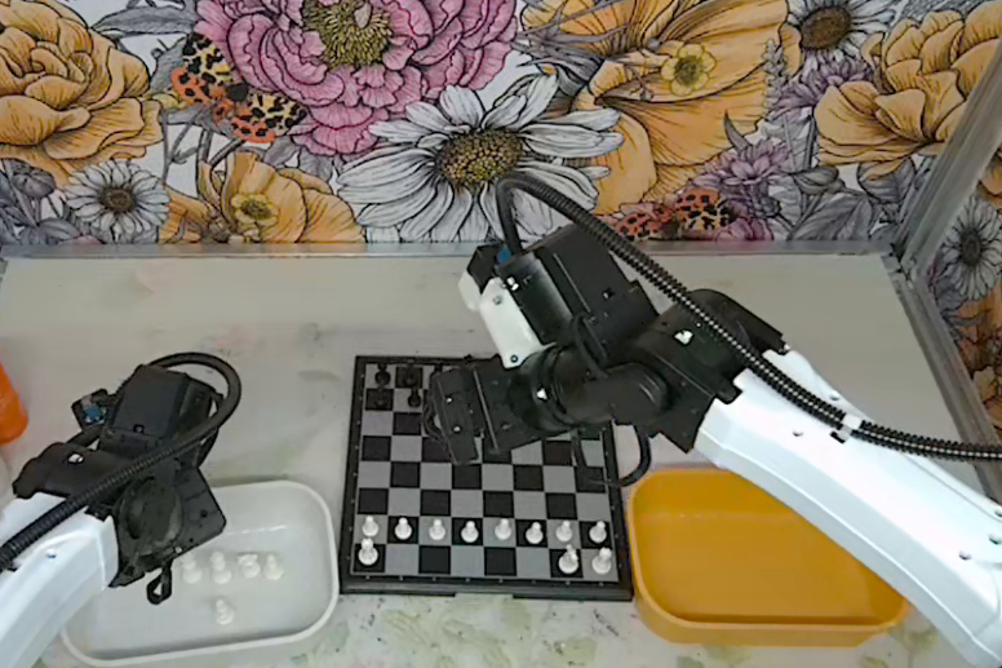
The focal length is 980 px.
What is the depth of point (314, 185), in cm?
121.7
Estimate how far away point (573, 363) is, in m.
0.63
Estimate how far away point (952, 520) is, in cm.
47.5
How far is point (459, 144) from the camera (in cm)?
116.9
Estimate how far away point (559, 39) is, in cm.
106.6
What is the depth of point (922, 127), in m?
1.16
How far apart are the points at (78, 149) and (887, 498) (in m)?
0.99
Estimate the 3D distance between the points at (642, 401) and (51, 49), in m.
0.82
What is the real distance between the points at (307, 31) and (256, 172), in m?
0.21
